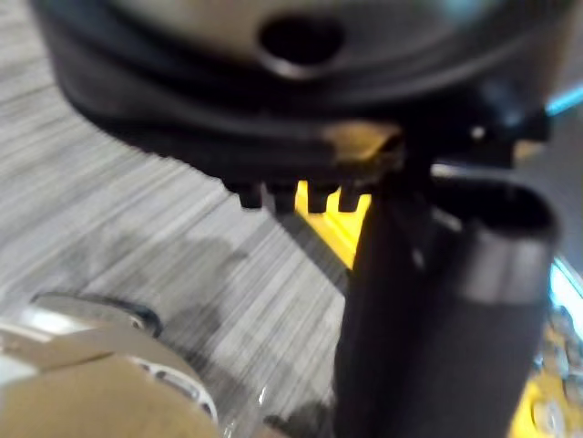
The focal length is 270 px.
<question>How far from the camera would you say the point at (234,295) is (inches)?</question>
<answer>Depth: 25.1 in.</answer>
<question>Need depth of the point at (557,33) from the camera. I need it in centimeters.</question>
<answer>Estimated at 3.9 cm.</answer>
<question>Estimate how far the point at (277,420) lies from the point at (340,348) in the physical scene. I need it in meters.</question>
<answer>0.645 m</answer>
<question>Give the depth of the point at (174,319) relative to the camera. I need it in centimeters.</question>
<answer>Around 56.9 cm.</answer>
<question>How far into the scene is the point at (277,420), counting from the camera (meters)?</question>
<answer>Maybe 0.597 m.</answer>
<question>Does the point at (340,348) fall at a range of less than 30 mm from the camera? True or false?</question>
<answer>false</answer>
